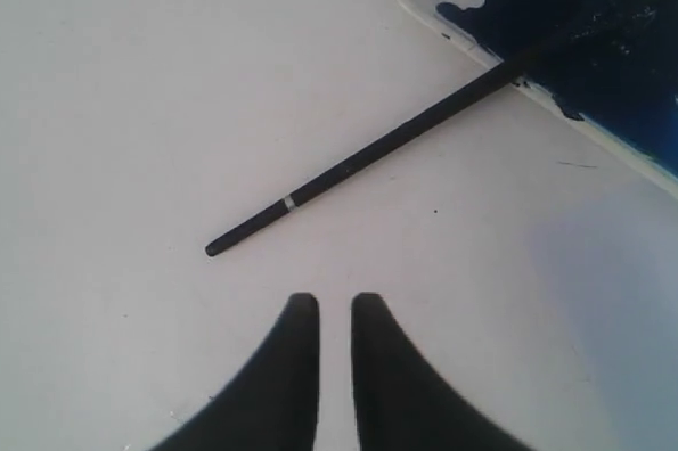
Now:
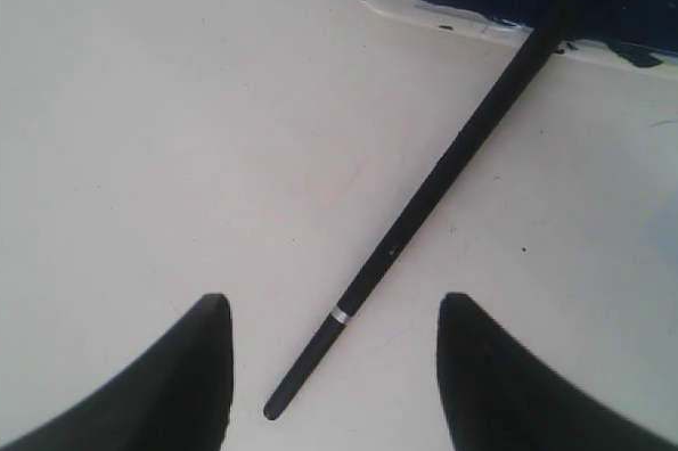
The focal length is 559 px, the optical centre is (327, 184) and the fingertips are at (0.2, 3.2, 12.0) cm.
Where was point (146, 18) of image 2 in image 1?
out of view
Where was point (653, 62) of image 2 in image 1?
[577, 117]
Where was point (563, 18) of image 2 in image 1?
[527, 62]
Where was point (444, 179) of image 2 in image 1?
[399, 138]
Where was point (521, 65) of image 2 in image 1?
[484, 82]
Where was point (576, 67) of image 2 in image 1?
[523, 101]
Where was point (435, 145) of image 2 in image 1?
[402, 116]
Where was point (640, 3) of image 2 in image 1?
[585, 74]
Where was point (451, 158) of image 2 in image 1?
[407, 128]
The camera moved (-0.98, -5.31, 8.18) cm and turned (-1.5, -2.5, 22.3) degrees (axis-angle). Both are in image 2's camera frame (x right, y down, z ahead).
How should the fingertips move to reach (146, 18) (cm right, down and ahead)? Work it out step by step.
Match in image 1: out of view, so can't triangulate
Estimated depth ≈ 30.1 cm
Right of the camera = (x - centre x) · depth / focal length = (146 - 327) · 30.1 / 559 = -9.7 cm
Down from the camera = (y - centre y) · depth / focal length = (18 - 184) · 30.1 / 559 = -8.9 cm
From the fingertips = (right, down, depth) - fingertips = (-9.7, -8.9, 30.1) - (0.2, 3.2, 12.0) = (-9.9, -12.1, 18.1) cm
Between the fingers? no
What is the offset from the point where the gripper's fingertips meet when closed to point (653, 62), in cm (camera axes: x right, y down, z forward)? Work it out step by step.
Match in image 1: (577, 117)
Lens distortion: small
Corrected for the turn = (577, 117) rotated by (1.5, 2.5, -22.3) degrees = (559, 4)
Parallax in x = 559 - 653 = -94 px
Pixels from centre = 559 - 327 = 232 px
Depth = (focal length · move right - pixels from centre · move ahead) / parallax = (559 · (-0.98) - 232 · 8.18) / (-94) = (-547.82 - 1897.76) / (-94) = -2445.58 / (-94) = 26.0 cm
Right of the camera ≈ 14.9 cm
Down from the camera ≈ -5.6 cm
From the fingertips = (right, down, depth) - fingertips = (14.9, -5.6, 26.0) - (0.2, 3.2, 12.0) = (14.7, -8.8, 14.0) cm
Between the fingers? no
